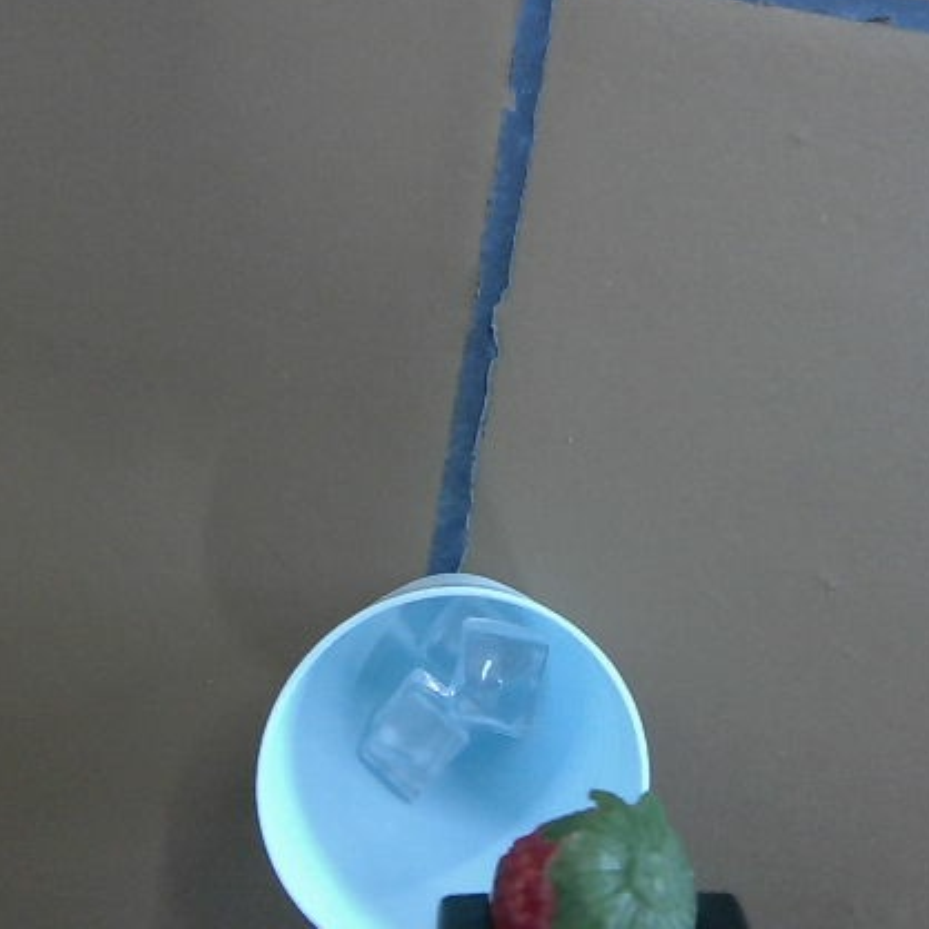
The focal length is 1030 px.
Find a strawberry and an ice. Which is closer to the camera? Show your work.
Strawberry: at (587, 878), depth: about 14.7 cm
Ice: at (467, 687), depth: about 27.4 cm
Comparison: 14.7 < 27.4
Answer: strawberry
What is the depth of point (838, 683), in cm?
29.2
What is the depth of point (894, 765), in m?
0.293
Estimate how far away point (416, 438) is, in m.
0.286
